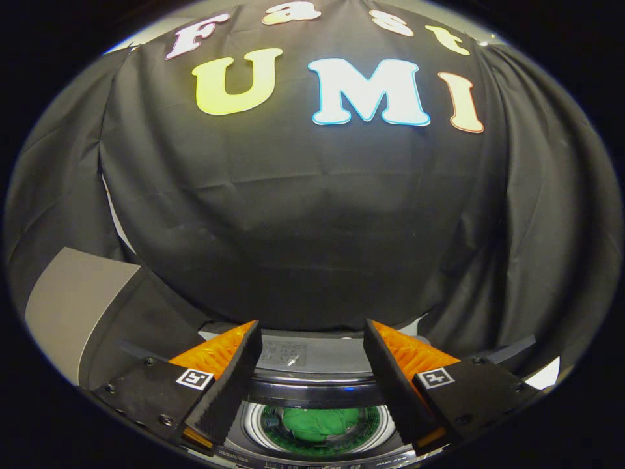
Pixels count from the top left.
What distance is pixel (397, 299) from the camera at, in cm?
89.6 cm

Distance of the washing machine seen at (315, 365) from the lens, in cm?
26.5 cm

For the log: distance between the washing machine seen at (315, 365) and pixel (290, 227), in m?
0.525 m

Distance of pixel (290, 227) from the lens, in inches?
28.3 in

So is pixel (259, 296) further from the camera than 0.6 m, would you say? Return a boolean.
True

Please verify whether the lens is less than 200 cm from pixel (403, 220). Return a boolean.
True

